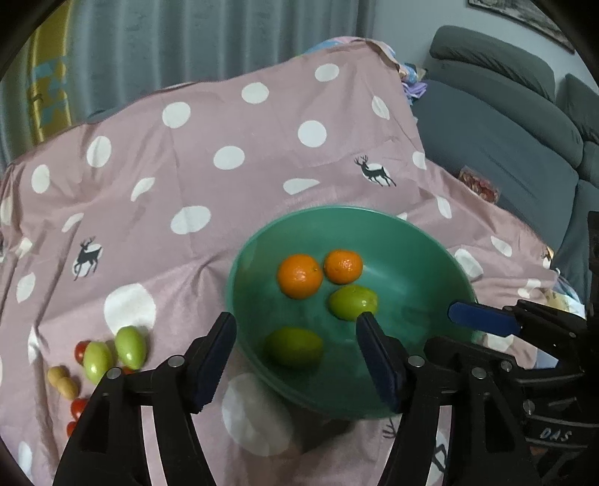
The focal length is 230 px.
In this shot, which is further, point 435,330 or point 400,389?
point 435,330

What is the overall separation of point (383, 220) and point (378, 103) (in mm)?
422

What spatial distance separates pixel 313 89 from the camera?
472 mm

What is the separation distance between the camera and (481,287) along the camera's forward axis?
0.262 meters

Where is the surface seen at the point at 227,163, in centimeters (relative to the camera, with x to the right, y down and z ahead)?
(-15.0, -19.6, 44.7)

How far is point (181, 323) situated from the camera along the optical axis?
0.205 m

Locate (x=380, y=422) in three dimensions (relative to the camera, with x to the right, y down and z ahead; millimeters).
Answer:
(67, 135, 141)

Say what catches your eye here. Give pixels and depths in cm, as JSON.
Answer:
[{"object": "bowl", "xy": [423, 239], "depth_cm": 21.4}, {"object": "green fruit", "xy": [294, 347], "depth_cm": 17.3}, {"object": "cloth", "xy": [187, 157], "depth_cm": 43.1}]

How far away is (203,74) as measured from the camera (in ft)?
2.163

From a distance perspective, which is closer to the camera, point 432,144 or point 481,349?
point 481,349

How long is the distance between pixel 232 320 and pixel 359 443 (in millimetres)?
129

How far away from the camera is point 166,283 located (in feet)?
0.727

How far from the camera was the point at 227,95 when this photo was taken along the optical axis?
44.4cm

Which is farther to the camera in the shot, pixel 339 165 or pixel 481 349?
pixel 339 165

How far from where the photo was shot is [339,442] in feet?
0.388

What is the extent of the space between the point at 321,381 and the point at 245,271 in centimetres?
11.6

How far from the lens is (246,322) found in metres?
0.177

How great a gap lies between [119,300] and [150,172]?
33.3 cm
